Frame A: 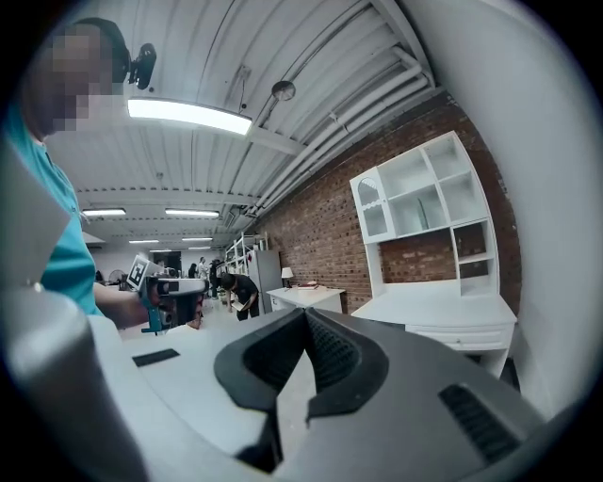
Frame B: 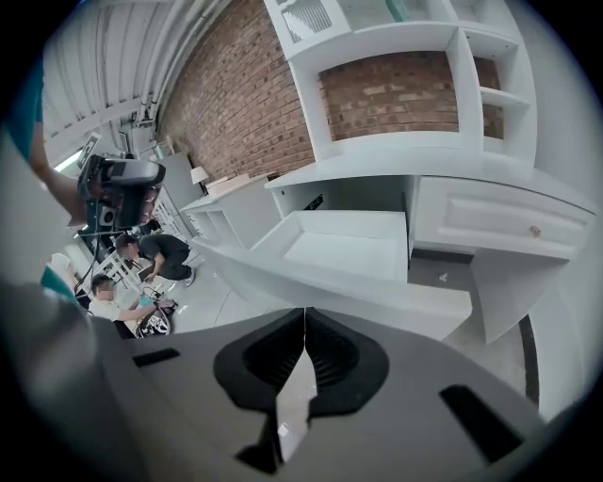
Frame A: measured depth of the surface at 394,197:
1.0 m
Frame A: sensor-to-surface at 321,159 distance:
1.8 m
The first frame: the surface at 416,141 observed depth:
1.0 m
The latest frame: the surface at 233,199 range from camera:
0.9 m
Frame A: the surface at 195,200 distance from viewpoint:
2.6 m
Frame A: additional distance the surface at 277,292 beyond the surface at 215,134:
0.8 m
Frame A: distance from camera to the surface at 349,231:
1.7 m
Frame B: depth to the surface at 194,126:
1.2 m
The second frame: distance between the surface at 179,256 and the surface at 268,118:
1.7 m
